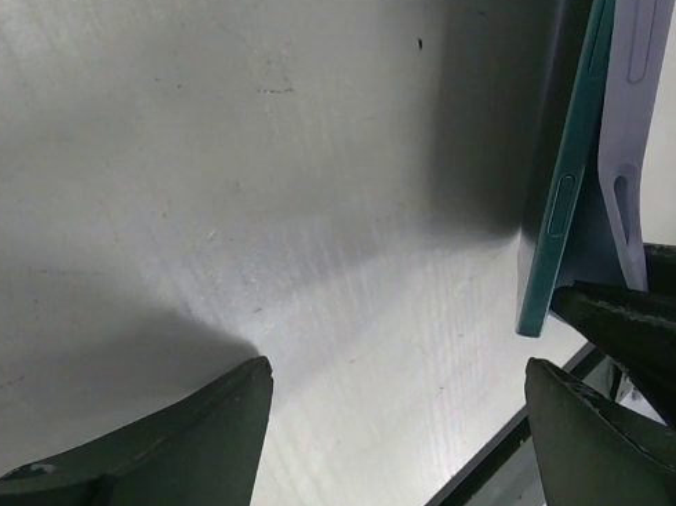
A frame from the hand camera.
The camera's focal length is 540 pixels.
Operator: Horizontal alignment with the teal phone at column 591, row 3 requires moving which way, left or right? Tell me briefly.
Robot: Right!
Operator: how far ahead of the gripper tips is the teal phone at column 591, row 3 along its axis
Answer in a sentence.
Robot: That'd be 42 millimeters.
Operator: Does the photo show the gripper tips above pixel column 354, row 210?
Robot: No.
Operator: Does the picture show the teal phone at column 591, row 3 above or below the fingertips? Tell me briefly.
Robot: The teal phone at column 591, row 3 appears above the fingertips in the picture.
